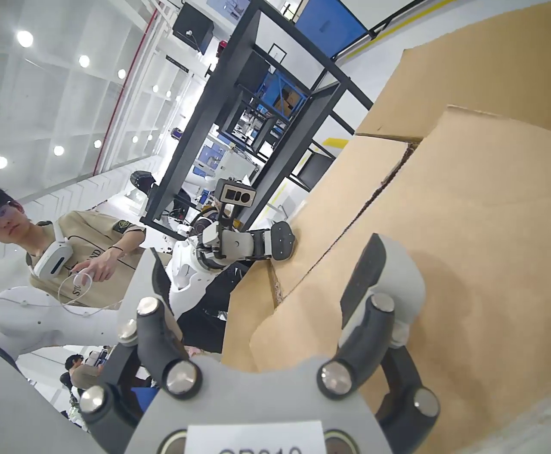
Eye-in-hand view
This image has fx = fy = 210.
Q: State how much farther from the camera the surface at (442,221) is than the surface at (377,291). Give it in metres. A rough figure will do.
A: roughly 0.06 m
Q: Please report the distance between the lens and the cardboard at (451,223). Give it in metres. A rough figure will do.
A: roughly 0.13 m
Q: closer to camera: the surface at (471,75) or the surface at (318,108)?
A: the surface at (471,75)
